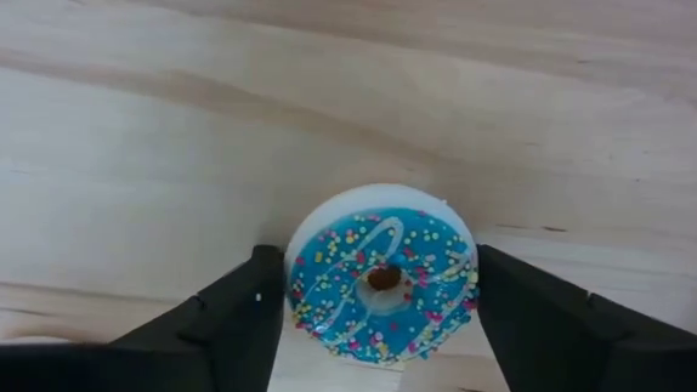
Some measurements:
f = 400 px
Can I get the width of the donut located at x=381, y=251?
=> 4.6 centimetres.
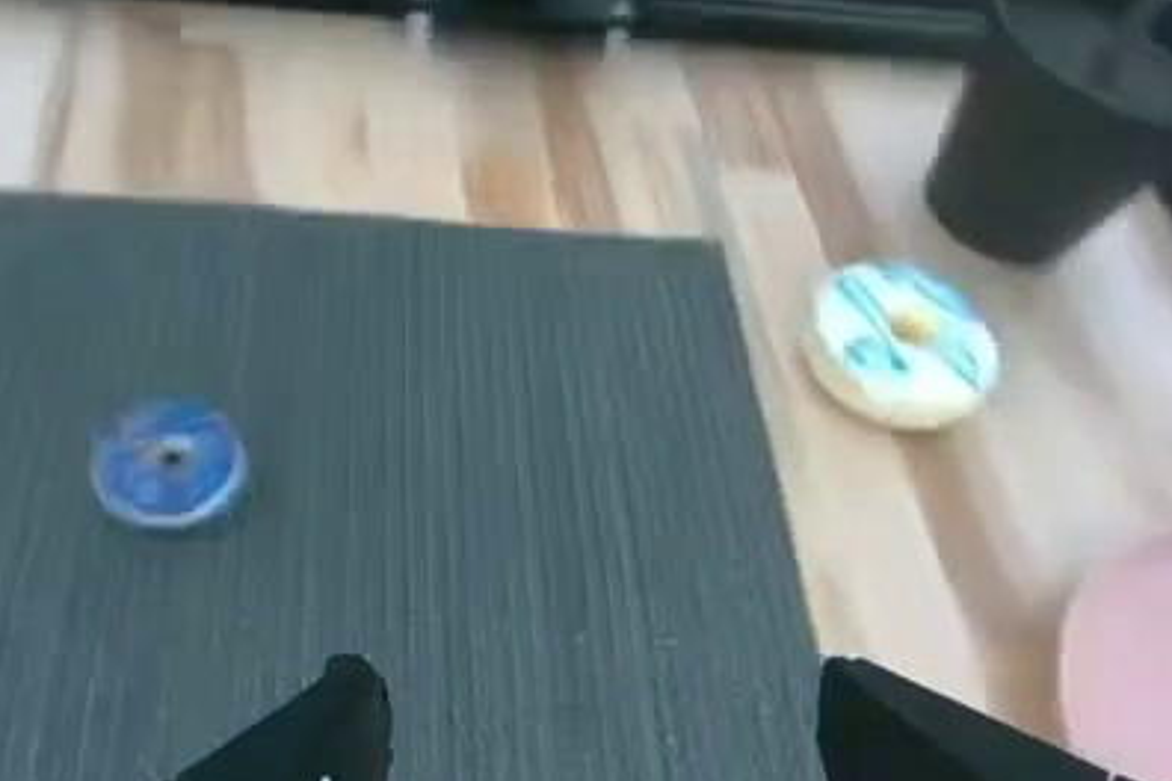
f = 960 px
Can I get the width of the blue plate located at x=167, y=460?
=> 5.2 centimetres.
